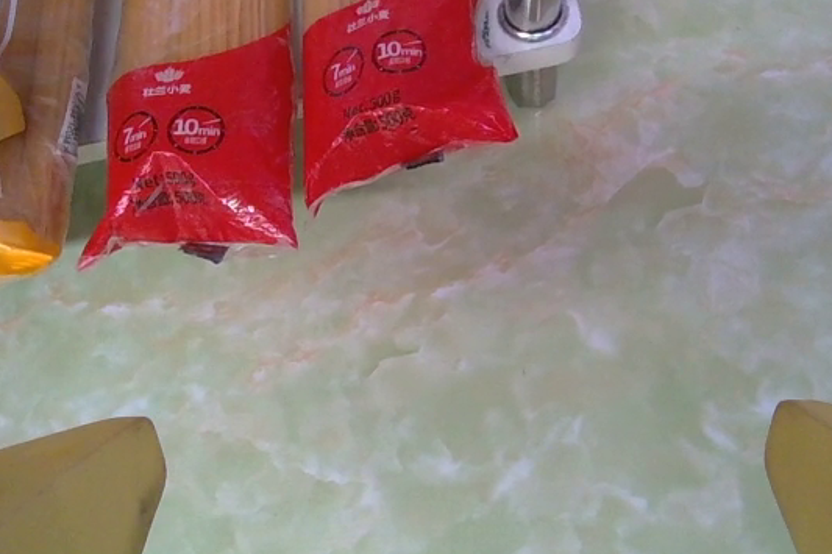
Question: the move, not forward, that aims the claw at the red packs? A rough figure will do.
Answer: Left 107 mm, up 31 mm.

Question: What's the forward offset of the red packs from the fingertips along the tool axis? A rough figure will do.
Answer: 190 mm.

